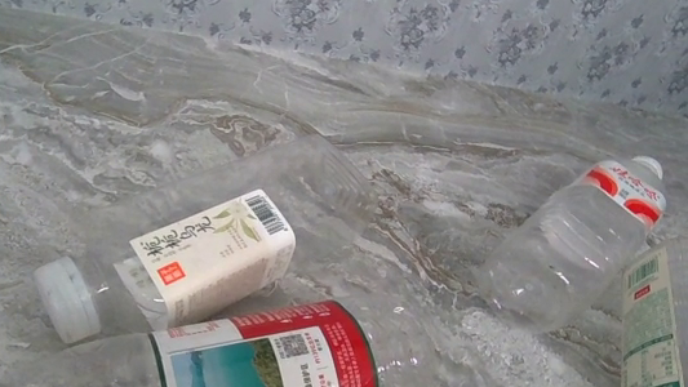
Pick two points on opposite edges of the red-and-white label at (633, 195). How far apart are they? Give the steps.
Actual size ~ 5.4 cm
Opposite edges: (593, 168), (661, 214)
Size in pixels = sqrt((661 - 593)**2 + (214 - 168)**2) = 82 px
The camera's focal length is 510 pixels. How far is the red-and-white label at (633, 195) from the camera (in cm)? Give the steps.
Depth = focal length * actual size / size in pixels = 510 * 5.4 / 82 = 33.6 cm
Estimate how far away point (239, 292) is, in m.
0.275
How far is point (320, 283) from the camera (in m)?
0.319
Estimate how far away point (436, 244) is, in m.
0.364
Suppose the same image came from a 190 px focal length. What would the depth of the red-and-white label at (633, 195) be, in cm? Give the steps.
Depth = focal length * actual size / size in pixels = 190 * 5.4 / 82 = 12.5 cm
